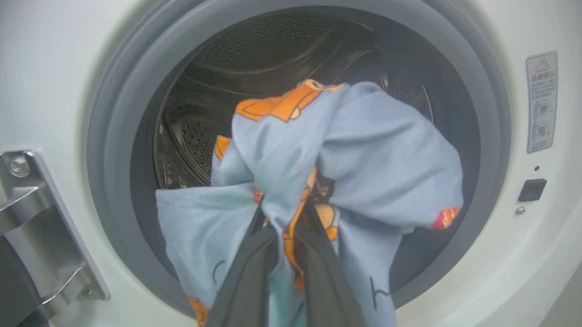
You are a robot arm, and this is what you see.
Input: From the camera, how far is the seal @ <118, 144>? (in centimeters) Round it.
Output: 15 centimeters.
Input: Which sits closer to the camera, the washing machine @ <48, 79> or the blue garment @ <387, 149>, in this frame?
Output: The blue garment.
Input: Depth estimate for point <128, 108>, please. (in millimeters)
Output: 146 millimeters.
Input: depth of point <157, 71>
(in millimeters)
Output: 139 millimeters.
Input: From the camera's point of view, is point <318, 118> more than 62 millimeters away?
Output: Yes.
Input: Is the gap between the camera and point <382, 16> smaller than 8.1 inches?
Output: Yes.
